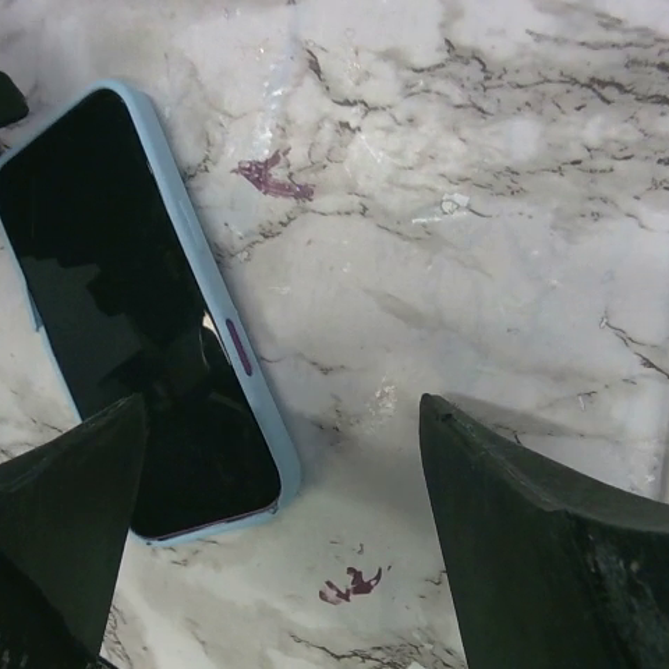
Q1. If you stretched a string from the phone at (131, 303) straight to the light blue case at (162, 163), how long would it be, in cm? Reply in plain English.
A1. The phone at (131, 303) and the light blue case at (162, 163) sit about 5 centimeters from each other.

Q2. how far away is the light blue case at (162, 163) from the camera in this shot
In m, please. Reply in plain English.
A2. Along the camera's viewing axis, the light blue case at (162, 163) is 0.17 meters out.

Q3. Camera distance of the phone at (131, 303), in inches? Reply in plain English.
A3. The camera is separated from the phone at (131, 303) by 7 inches.

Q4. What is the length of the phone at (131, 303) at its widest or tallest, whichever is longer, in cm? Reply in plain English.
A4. Measured end to end, the phone at (131, 303) is approximately 15 centimeters.

